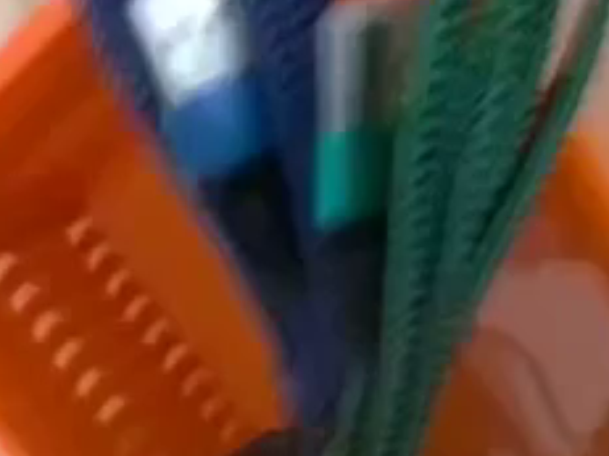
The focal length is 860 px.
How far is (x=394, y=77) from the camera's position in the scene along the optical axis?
0.337ft

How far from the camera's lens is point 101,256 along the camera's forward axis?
196 mm

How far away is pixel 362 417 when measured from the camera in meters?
0.113

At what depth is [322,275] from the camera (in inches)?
4.25

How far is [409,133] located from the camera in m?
0.098

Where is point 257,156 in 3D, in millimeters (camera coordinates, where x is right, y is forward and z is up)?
(-6, 106, 8)

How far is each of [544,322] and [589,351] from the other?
0.012m

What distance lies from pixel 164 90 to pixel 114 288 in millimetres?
96

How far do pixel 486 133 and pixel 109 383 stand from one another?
106mm

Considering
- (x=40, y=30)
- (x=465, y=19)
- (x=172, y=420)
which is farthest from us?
(x=172, y=420)

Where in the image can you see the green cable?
(465, 180)

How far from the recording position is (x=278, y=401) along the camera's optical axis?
199 mm

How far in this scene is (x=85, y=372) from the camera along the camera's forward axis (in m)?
0.171

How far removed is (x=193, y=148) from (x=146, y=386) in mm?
89

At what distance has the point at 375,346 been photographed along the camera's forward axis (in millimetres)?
110

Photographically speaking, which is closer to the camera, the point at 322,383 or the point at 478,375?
the point at 322,383

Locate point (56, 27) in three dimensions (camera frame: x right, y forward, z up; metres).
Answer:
(-0.036, 0.132, 0.029)
